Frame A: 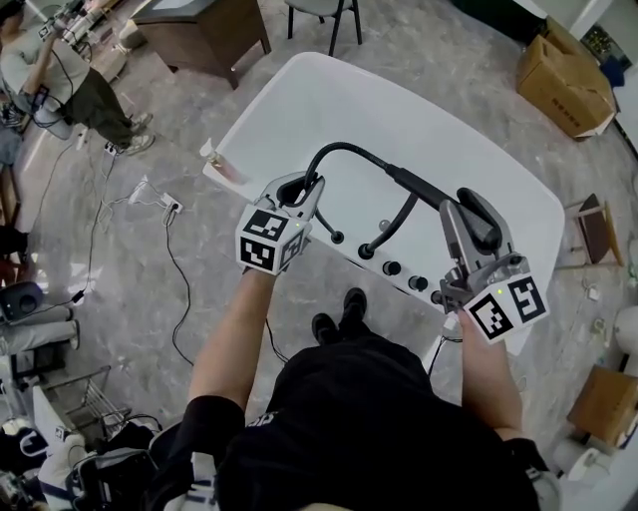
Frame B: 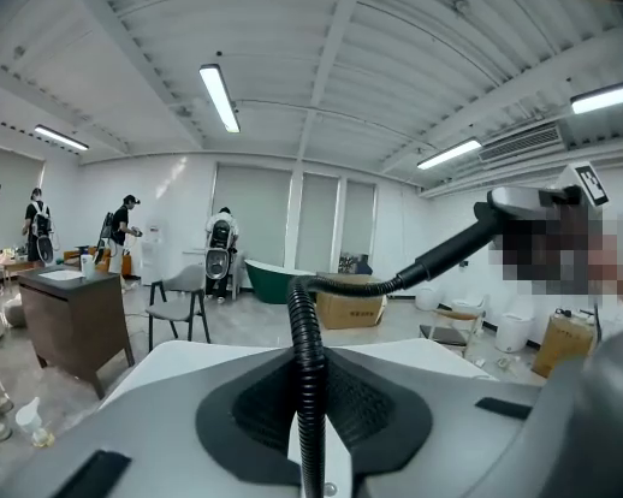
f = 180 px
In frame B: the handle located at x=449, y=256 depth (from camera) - 0.5 feet
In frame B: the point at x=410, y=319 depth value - 9.2 feet
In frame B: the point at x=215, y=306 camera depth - 8.2 feet
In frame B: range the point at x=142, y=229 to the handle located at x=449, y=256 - 14.8 feet
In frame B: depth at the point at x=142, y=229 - 9.5 feet
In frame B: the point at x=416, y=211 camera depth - 13.6 feet
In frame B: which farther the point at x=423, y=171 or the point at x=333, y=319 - the point at x=423, y=171
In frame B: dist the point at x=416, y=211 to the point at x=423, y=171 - 3.5 feet
